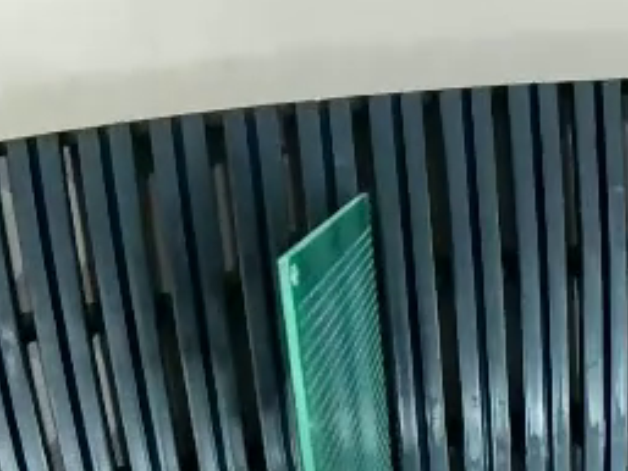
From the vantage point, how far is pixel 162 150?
188 mm

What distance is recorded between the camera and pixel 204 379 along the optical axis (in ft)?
0.65

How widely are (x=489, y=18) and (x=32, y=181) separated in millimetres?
116

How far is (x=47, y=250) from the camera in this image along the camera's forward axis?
0.632 feet

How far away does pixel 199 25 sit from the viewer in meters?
0.20

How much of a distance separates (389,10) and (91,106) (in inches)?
2.96

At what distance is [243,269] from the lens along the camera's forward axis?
194mm

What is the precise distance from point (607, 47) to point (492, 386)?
0.09 metres

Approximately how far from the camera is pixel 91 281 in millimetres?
197

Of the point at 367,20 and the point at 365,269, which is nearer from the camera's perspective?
the point at 365,269

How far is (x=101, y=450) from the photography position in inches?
7.74

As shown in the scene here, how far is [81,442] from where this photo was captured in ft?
0.65

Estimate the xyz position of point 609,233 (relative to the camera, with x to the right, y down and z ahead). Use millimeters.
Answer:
(70, -1, 200)

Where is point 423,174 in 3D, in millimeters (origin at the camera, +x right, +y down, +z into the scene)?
(24, -14, 194)

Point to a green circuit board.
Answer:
(345, 457)

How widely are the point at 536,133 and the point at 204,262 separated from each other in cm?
8.0
